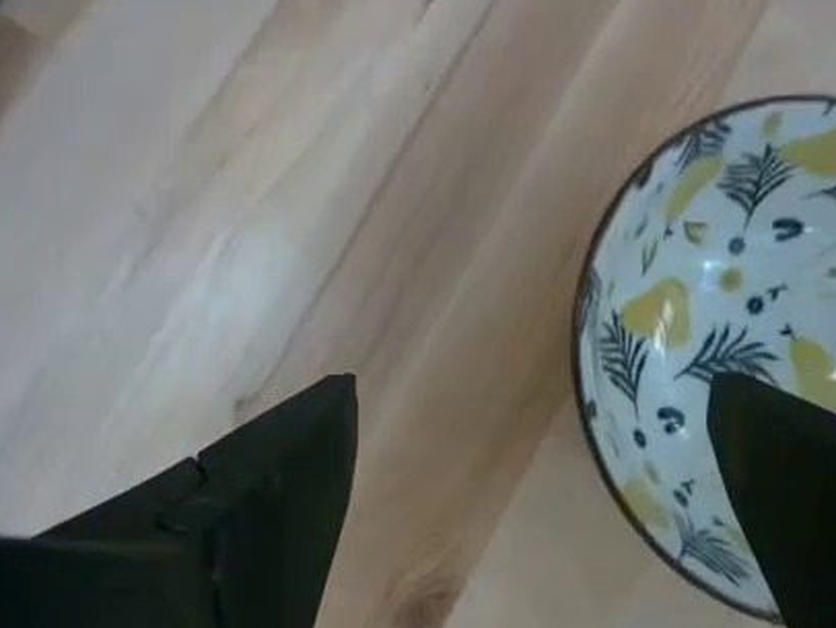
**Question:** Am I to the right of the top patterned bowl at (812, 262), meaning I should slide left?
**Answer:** Nope

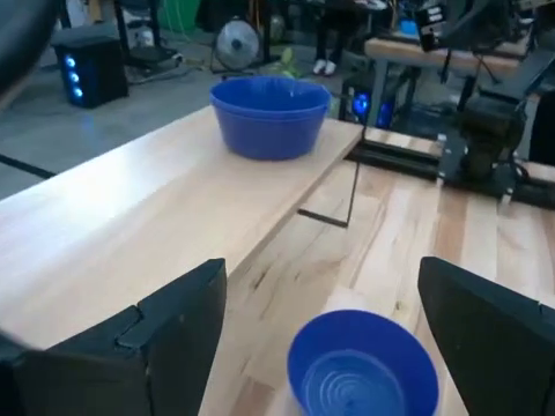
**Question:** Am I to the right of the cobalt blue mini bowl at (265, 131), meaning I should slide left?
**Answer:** Yep

